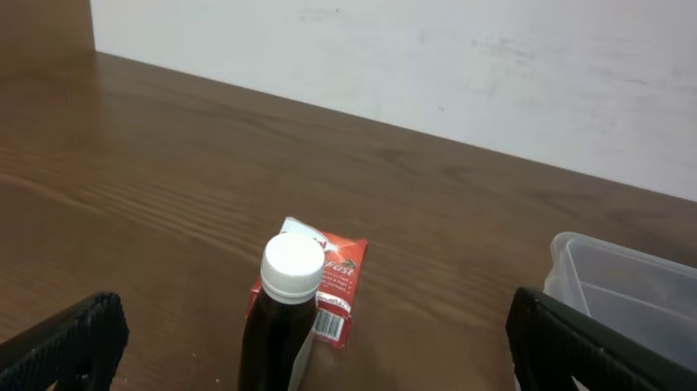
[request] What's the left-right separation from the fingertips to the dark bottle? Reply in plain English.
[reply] The lateral shift required before the jaws line up with the dark bottle is 1.4 cm left.
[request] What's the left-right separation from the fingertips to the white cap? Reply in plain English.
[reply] The lateral shift required before the jaws line up with the white cap is 0.7 cm left.
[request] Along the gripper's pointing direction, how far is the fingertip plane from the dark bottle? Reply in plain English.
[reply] The forward offset of the dark bottle from the gripper's fingertips along the tool axis is 7.0 cm.
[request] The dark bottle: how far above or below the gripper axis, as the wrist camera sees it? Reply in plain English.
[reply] In the eye-in-hand camera, the up/down gap between the gripper's aim and the dark bottle is 8.6 cm down.
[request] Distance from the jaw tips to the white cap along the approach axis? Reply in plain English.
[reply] Measured along the approach axis, the fingertips are short of the white cap by 7.5 cm.
